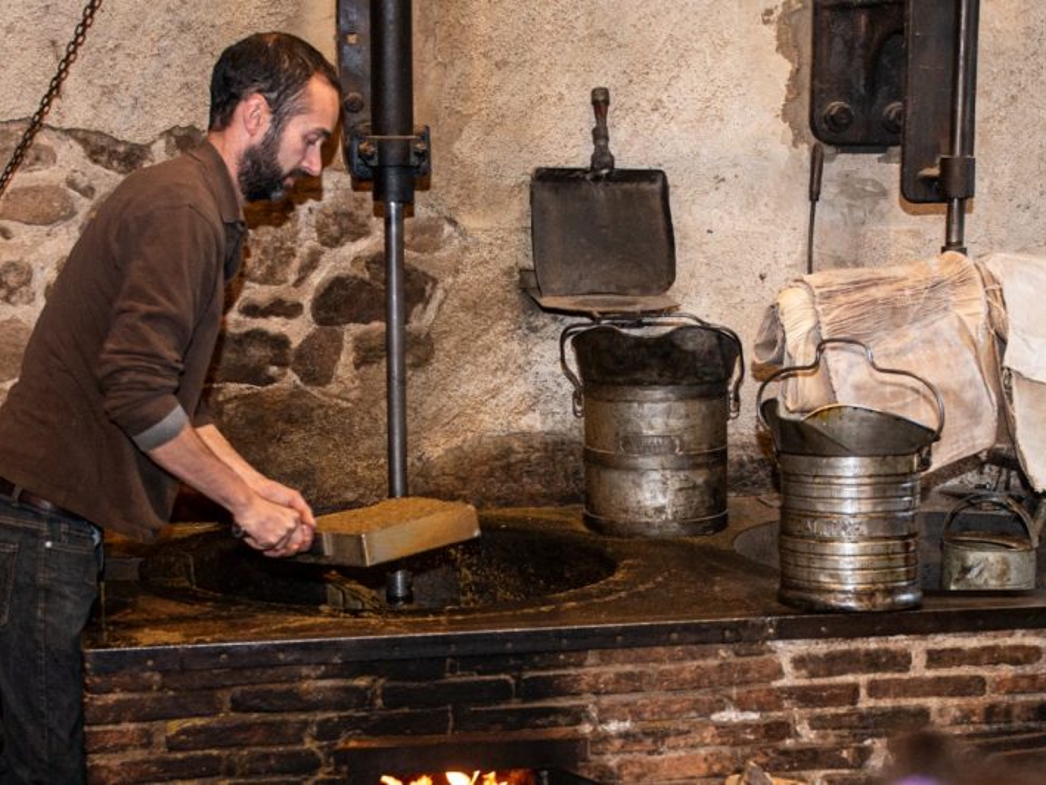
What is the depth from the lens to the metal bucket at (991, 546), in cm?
400.8
